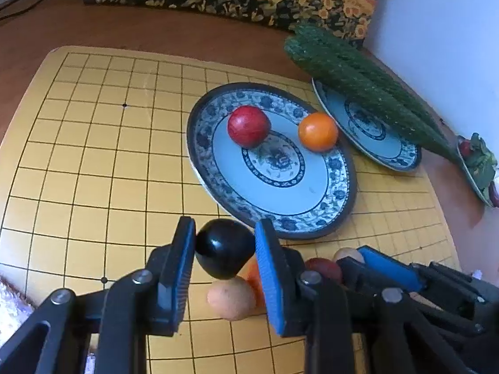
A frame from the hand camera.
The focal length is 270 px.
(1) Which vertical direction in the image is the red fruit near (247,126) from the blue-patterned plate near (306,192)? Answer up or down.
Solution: up
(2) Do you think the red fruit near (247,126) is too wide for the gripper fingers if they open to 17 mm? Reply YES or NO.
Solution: YES
